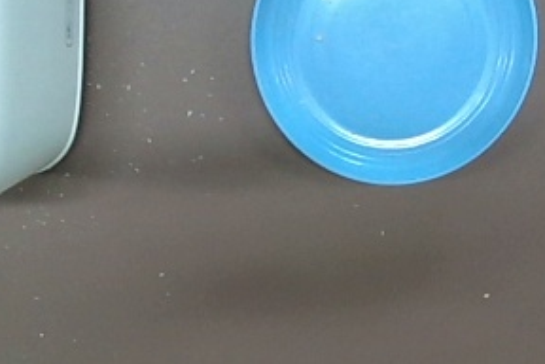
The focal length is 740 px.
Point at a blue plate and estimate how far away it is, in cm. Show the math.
Location: (392, 19)
Opposite edges: (252, 37), (536, 37)
Apparent size = 536 - 252 = 284 px
Real size ≈ 19.7 cm
Depth = focal length * real size / apparent size = 740 * 19.7 / 284 = 51.3 cm
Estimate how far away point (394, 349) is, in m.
0.597
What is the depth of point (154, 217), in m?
0.556
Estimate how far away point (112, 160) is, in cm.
54.2
